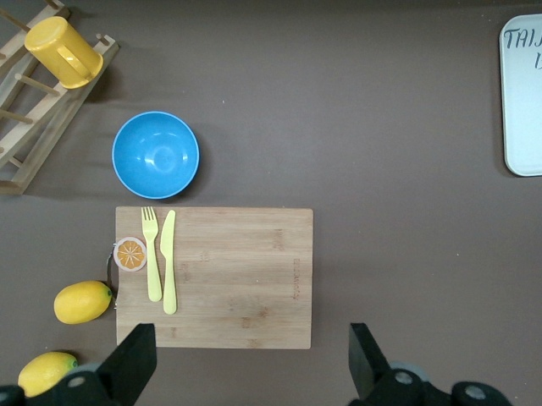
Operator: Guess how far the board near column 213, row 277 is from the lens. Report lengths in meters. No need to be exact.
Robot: 0.55 meters
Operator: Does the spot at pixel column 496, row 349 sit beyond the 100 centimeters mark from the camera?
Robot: nope
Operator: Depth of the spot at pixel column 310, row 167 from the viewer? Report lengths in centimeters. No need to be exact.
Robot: 56 centimeters
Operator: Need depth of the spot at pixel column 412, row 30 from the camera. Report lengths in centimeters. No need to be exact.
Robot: 55 centimeters
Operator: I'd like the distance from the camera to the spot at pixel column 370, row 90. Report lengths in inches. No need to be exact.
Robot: 22 inches
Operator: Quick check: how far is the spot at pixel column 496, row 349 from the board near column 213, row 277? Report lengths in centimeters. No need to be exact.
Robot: 50 centimeters
